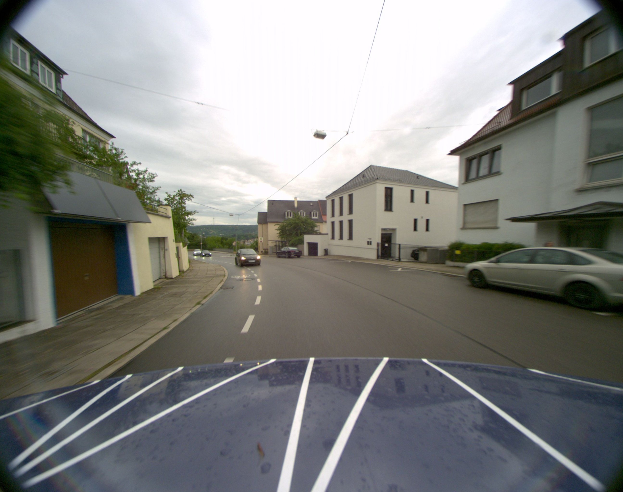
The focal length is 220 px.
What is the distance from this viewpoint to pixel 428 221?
23690 mm

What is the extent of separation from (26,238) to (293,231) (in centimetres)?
3588

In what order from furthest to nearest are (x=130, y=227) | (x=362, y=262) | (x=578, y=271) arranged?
1. (x=362, y=262)
2. (x=130, y=227)
3. (x=578, y=271)

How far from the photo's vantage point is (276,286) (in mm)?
9110

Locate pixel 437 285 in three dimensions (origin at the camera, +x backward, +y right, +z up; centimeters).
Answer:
(-883, 503, -148)

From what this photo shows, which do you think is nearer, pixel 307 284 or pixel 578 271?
pixel 578 271

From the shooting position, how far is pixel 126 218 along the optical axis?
250 inches

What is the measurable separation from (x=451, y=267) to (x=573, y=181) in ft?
21.9

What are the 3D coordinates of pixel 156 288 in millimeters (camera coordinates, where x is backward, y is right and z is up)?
(-9218, -6596, -1682)

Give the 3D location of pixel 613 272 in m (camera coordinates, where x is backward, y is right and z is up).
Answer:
(-4.74, 6.51, -0.52)

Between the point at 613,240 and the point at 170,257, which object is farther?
the point at 170,257

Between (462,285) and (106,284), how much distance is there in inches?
484

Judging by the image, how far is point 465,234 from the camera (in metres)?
14.4

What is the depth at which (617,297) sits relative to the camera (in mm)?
4617

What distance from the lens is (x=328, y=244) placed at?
98.3 ft

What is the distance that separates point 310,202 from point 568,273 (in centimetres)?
4804

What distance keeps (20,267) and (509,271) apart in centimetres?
1163

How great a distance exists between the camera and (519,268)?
21.6 ft

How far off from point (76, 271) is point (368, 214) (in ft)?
67.1

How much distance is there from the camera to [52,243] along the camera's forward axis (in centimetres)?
483

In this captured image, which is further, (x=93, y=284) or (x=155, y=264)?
(x=155, y=264)

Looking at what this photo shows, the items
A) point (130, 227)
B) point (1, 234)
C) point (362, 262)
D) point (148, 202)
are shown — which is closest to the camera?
point (1, 234)

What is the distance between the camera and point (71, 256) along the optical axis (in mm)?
5373
